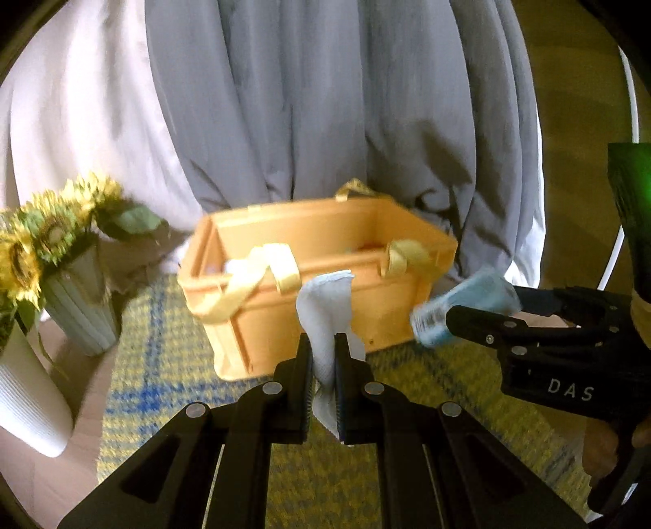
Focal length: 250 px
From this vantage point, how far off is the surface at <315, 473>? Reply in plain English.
Its depth is about 175 millimeters.

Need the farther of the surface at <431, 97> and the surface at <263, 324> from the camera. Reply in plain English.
I think the surface at <431, 97>.

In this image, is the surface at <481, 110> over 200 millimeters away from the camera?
Yes.

